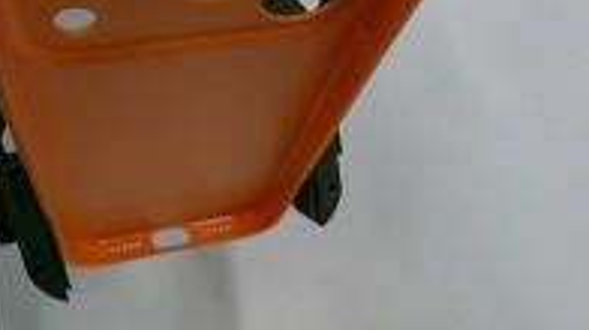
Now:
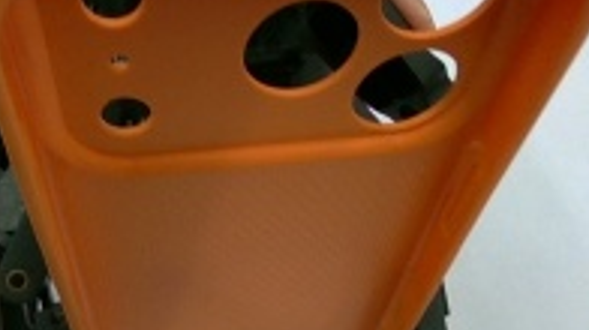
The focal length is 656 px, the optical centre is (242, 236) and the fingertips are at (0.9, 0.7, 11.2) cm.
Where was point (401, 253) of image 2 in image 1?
[301, 112]
